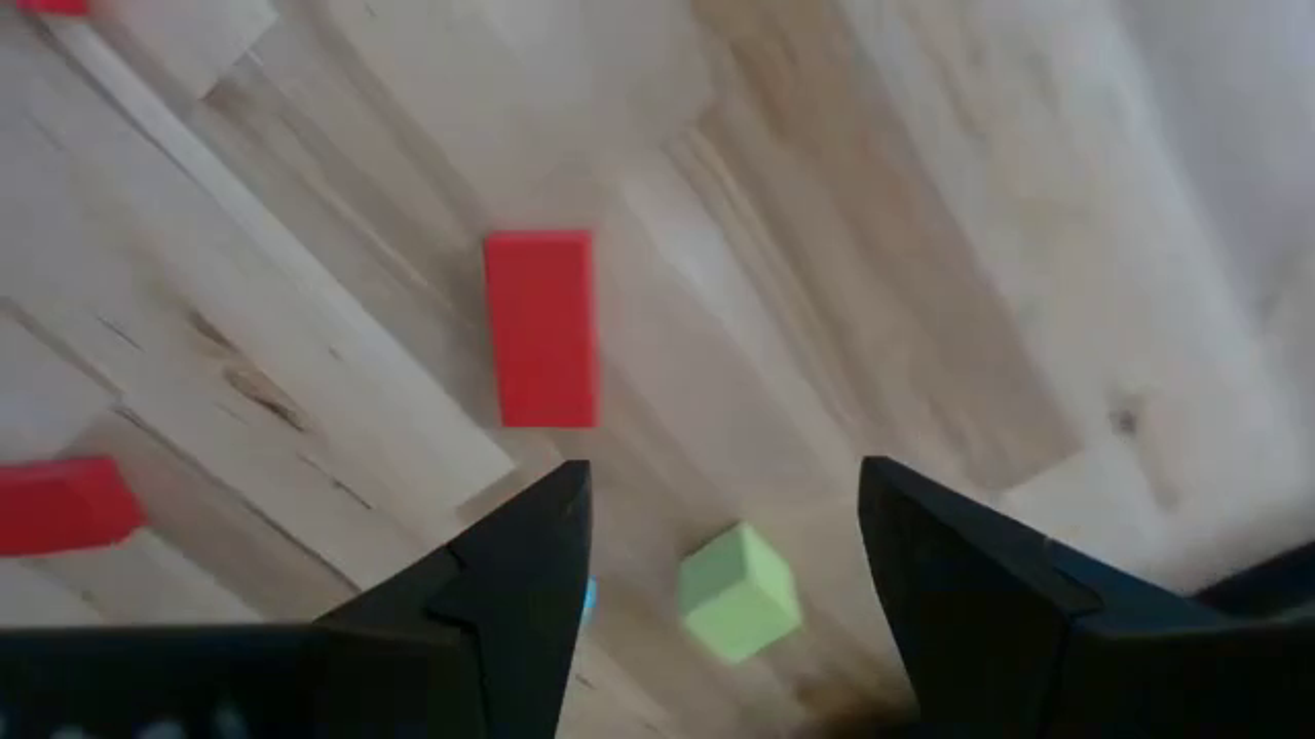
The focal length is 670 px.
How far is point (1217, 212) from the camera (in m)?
0.197
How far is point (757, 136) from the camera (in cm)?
19.0
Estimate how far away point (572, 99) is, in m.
0.186
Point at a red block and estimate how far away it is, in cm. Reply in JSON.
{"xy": [537, 259], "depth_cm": 19.3}
